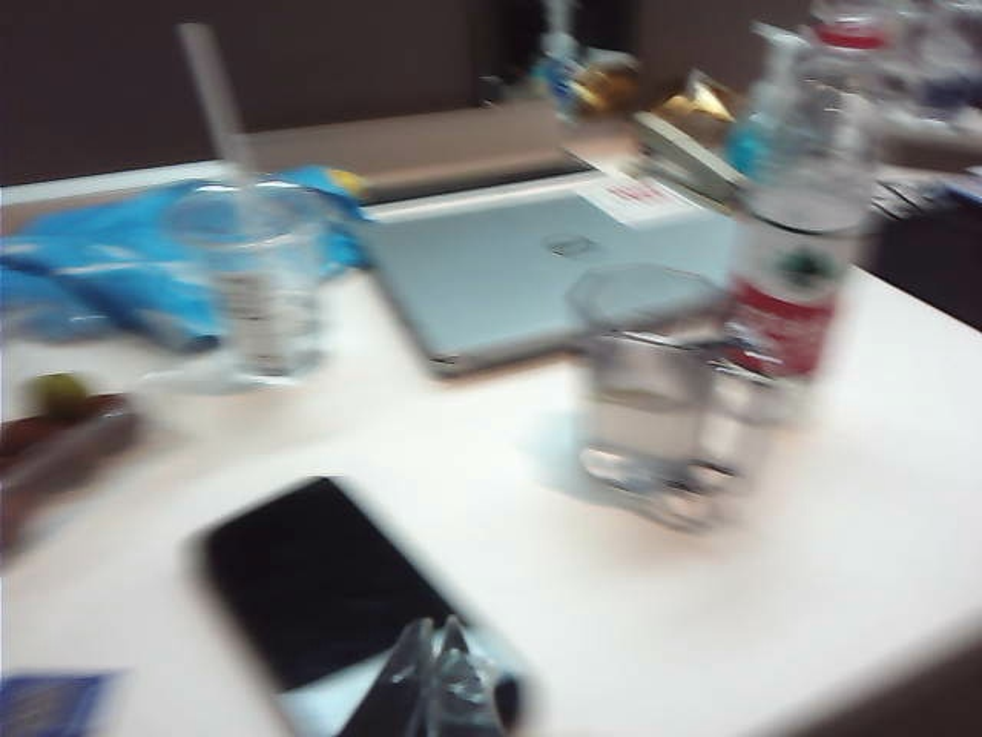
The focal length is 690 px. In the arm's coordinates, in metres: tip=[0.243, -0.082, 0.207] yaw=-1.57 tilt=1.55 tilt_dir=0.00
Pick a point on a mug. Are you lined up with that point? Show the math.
Mug: at (645, 386)
Going straight down, the gripper lands: below the picture
Error right in the picture ≈ 0.071 m
Error up in the picture ≈ 0.218 m
Picture right, in the arm's axes = (cos(yaw), sin(yaw)) = (cos(-1.57), sin(-1.57)) = (0.001, -1.000)
Picture up, in the arm's axes = (-sin(yaw), cos(yaw)) = (1.000, 0.001)
Move = error right * picture right + error up * picture up = 0.071 * (0.001, -1.000) + 0.218 * (1.000, 0.001) = (0.218, -0.071) m
Goal = tip + move = (0.243, -0.082) + (0.218, -0.071) = (0.461, -0.153) m
Distance to move = sqrt(0.218^2 + (-0.071)^2) = 0.229 m
Lined up (within 0.02 m)? 0.229 >= 0.02, so no
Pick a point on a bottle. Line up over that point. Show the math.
Bottle: at (790, 261)
Going straight down, the gripper lands: below the picture
Error right in the picture ≈ 0.154 m
Error up in the picture ≈ 0.284 m
Picture right, in the arm's axes = (cos(yaw), sin(yaw)) = (cos(-1.57), sin(-1.57)) = (0.001, -1.000)
Picture up, in the arm's axes = (-sin(yaw), cos(yaw)) = (1.000, 0.001)
Move = error right * picture right + error up * picture up = 0.154 * (0.001, -1.000) + 0.284 * (1.000, 0.001) = (0.284, -0.154) m
Goal = tip + move = (0.243, -0.082) + (0.284, -0.154) = (0.527, -0.236) m
Distance to move = sqrt(0.284^2 + (-0.154)^2) = 0.323 m
Already lined up (within 0.02 m)? 0.323 >= 0.02, so no
